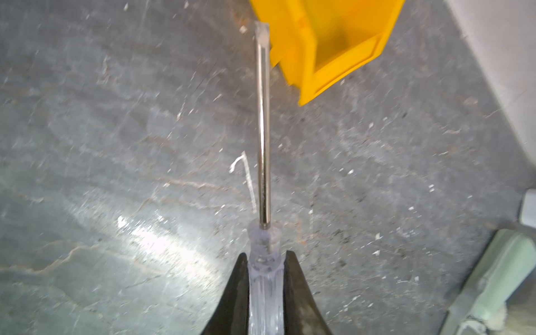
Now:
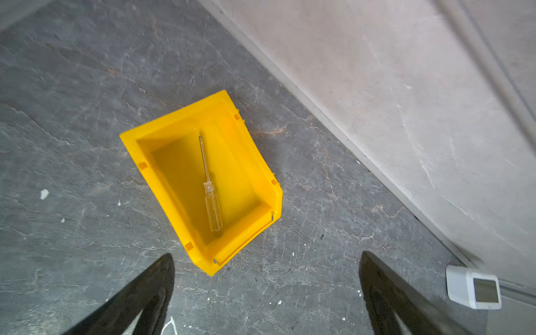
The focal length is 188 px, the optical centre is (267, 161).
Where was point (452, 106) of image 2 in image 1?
out of view
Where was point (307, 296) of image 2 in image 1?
[379, 174]
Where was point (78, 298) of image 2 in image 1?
[150, 104]
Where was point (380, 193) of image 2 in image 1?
[479, 84]
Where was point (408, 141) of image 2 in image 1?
out of view
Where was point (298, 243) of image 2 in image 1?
[378, 114]
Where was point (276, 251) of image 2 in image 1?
[354, 116]
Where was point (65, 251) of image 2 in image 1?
[132, 46]
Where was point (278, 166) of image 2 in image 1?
hidden
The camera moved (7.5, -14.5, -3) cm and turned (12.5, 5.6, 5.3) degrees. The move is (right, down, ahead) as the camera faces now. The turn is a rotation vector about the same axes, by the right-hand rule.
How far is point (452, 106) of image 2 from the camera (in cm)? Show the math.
Same point in image 1: out of view, so can't triangulate
Depth by eye ≈ 25.6 cm
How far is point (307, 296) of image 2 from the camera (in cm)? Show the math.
Same point in image 1: (379, 174)
Lens distortion: small, but non-square pixels can throw off triangulation
Depth by eye ≈ 31.1 cm
